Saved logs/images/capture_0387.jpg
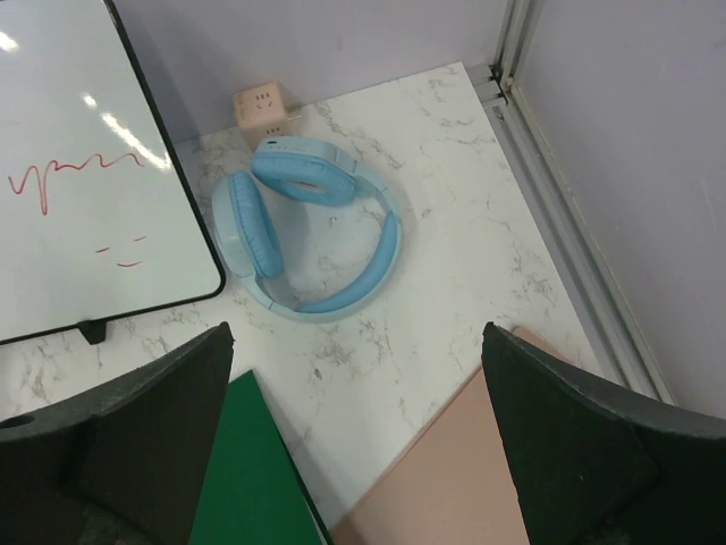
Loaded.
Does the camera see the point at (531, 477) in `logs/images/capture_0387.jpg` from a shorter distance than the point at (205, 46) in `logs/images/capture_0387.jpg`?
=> yep
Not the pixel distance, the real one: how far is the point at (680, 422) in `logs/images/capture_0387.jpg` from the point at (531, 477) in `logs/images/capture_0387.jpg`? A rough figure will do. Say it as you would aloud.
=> five centimetres
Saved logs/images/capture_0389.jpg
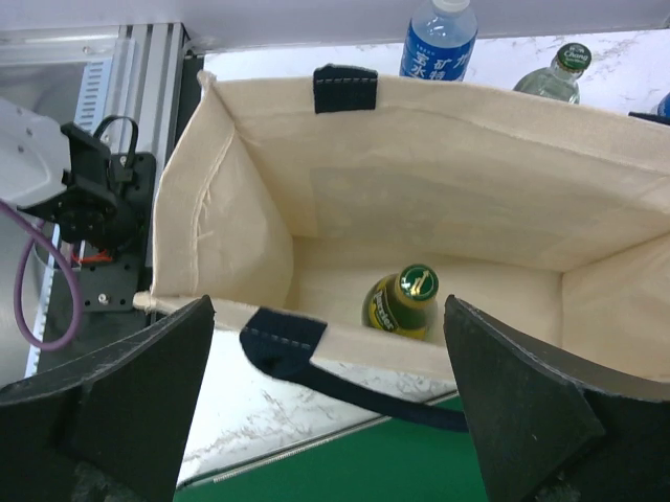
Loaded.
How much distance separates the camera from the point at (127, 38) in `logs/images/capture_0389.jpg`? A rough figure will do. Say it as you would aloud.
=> fifty-seven centimetres
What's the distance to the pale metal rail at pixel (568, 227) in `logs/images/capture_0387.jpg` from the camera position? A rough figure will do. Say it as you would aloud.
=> fifty centimetres
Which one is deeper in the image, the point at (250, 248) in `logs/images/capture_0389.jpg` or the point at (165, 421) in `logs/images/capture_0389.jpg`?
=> the point at (250, 248) in `logs/images/capture_0389.jpg`
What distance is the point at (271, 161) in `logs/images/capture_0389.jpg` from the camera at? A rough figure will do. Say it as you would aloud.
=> thirty centimetres
